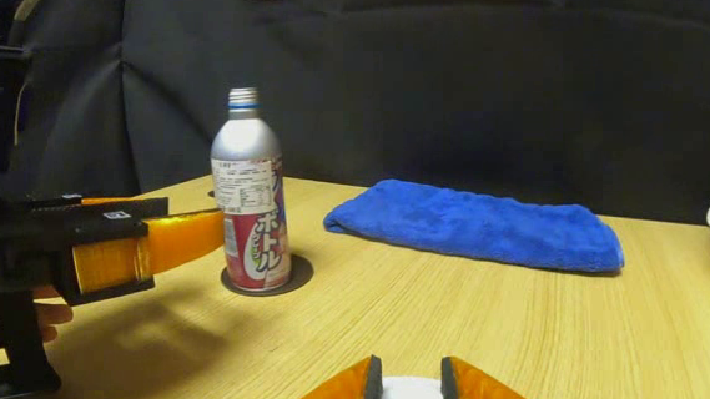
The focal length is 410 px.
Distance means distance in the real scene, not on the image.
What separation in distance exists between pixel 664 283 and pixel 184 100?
1.007 metres

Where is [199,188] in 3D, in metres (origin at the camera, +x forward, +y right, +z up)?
(0.715, -0.295, 0.021)

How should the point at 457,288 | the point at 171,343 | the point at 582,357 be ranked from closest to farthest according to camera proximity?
the point at 582,357 → the point at 171,343 → the point at 457,288

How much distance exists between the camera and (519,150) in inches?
20.14

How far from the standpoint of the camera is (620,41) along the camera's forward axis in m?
0.372

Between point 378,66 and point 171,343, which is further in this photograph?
point 378,66

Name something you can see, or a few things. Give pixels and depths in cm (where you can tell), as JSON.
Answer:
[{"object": "blue cloth", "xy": [478, 225], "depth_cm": 45.5}, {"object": "coaster", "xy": [295, 277], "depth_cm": 39.4}, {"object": "water bottle", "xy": [251, 193]}]

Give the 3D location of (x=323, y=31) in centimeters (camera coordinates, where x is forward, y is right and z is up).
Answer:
(60.9, -5.9, 31.2)

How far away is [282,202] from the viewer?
0.357 metres

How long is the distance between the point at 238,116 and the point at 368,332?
0.226m

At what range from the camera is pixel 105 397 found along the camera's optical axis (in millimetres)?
213

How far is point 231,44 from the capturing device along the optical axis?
29.12 inches

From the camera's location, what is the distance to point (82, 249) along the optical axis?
0.592 ft

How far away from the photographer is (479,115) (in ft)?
1.721

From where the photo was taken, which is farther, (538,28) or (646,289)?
(538,28)

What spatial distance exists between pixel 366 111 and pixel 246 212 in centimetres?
35.2

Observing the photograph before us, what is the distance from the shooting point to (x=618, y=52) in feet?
1.247

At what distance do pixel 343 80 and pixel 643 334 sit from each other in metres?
0.570
